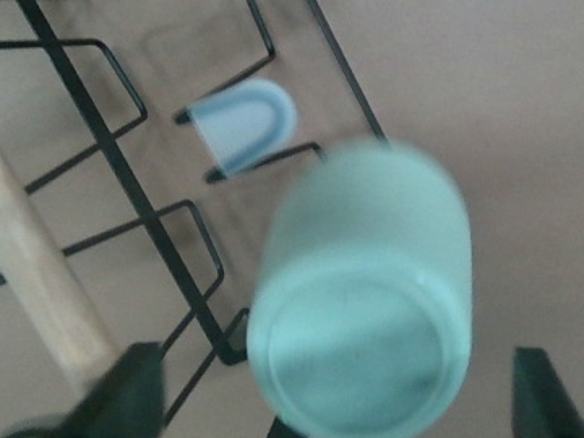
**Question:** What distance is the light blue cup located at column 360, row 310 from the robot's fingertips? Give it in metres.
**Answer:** 0.014 metres

